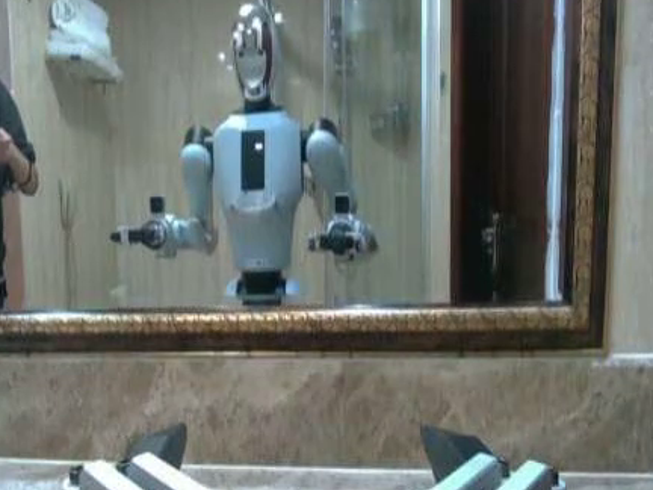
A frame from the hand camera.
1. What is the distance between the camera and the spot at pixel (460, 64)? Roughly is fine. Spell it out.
One hundred sixty-four centimetres.
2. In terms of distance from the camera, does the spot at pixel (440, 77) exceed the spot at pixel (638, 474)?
Yep.
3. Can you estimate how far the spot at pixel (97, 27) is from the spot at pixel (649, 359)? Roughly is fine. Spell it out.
Two hundred forty-five centimetres.
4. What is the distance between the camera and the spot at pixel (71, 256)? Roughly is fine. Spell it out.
Two hundred thirty-three centimetres.
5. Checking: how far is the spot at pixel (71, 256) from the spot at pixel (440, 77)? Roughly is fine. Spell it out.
One hundred eighty-three centimetres.
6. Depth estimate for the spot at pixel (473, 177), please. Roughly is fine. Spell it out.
One hundred sixty-five centimetres.
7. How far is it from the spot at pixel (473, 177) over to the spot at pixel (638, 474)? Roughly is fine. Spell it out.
One hundred six centimetres.
